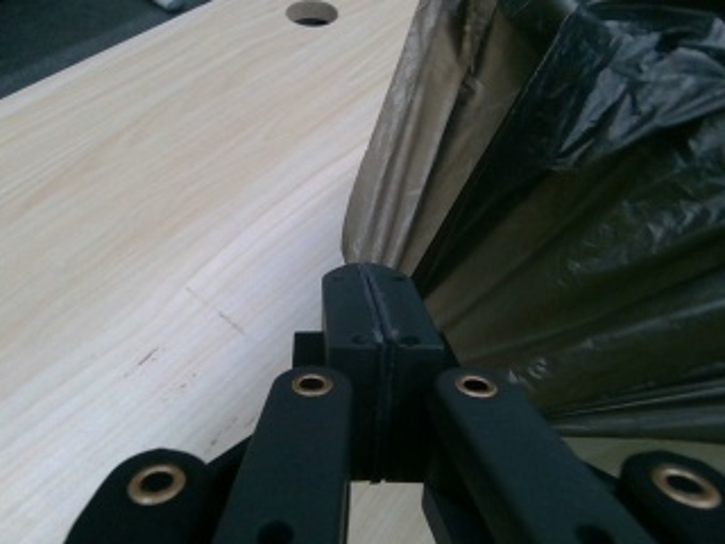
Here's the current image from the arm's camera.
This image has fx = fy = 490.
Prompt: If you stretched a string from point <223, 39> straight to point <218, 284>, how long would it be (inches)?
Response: 10.4 inches.

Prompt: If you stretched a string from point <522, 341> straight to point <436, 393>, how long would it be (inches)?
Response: 3.6 inches.

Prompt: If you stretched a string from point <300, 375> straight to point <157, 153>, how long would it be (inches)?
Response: 12.4 inches.

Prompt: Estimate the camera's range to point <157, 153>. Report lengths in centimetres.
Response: 34.1 centimetres.

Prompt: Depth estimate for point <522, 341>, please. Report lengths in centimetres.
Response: 15.7 centimetres.

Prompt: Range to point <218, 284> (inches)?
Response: 11.2 inches.

